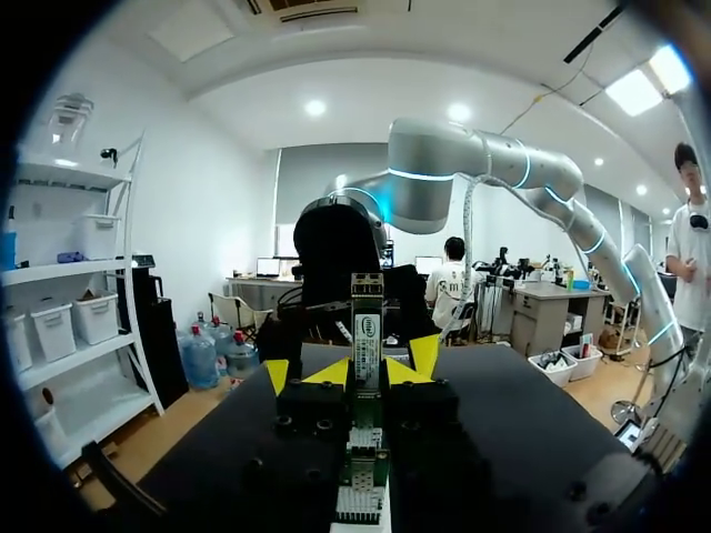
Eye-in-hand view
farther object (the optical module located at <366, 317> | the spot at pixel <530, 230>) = spot at pixel <530, 230>
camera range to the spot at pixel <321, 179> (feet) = 9.9
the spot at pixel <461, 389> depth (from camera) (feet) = 1.3
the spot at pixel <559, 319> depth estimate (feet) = 4.8
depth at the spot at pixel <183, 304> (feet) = 5.5
